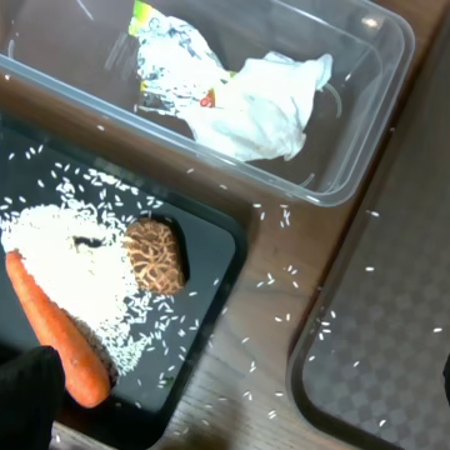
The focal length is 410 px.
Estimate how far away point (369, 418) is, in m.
0.336
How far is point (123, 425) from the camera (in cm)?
32.0
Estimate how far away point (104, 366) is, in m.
0.330
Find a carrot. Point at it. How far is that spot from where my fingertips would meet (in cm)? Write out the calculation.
Where the fingertips would meet: pixel (254, 369), depth ≈ 9.5 cm
Carrot: pixel (59, 335), depth ≈ 31.1 cm
Forward = object depth - fingertip depth = 31.1 - 9.5 = 21.6 cm
Right of the fingertips ≈ -15.2 cm
Down from the fingertips ≈ 5.1 cm
Distance = √(forward² + right² + down²) = √(21.6² + (-15.2)² + 5.1²) = 26.9 cm
